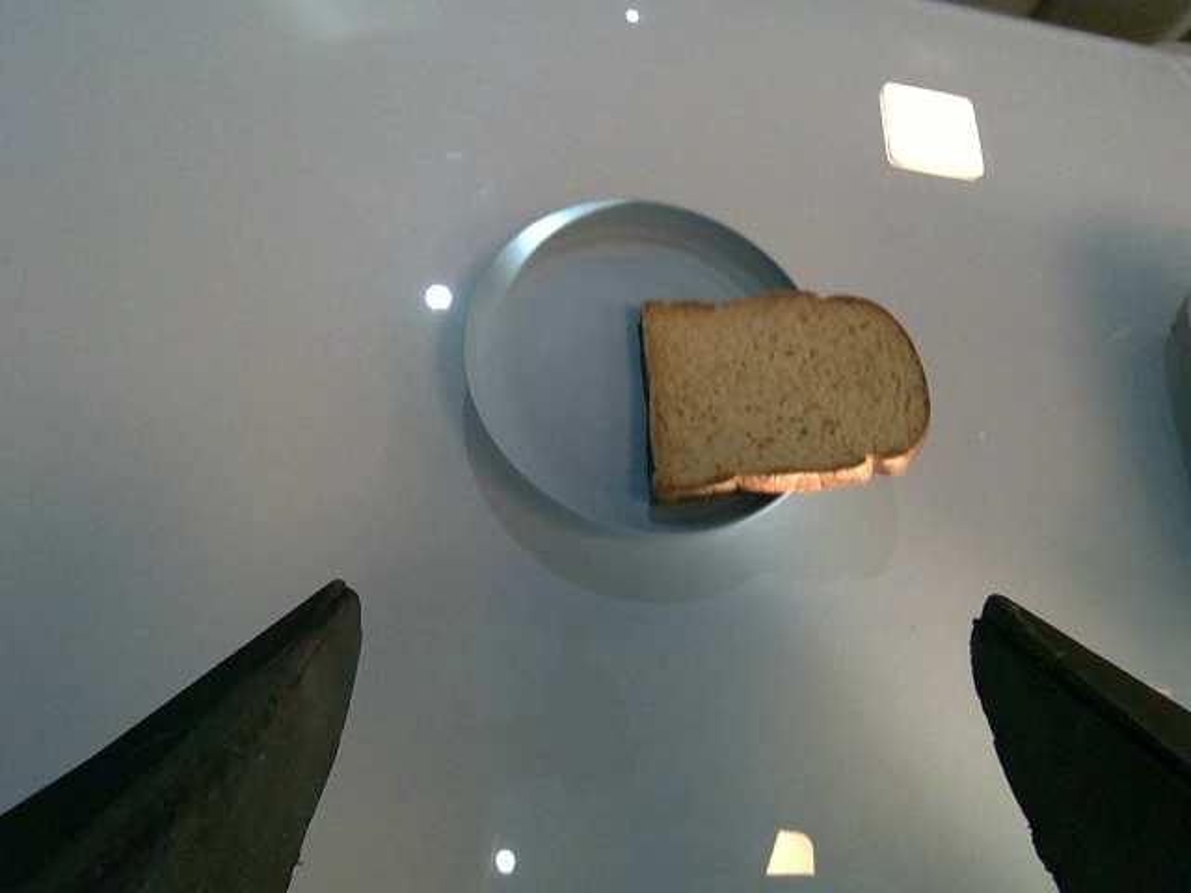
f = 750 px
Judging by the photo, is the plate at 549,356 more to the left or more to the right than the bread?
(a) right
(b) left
(b) left
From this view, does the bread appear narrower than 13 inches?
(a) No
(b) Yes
(b) Yes
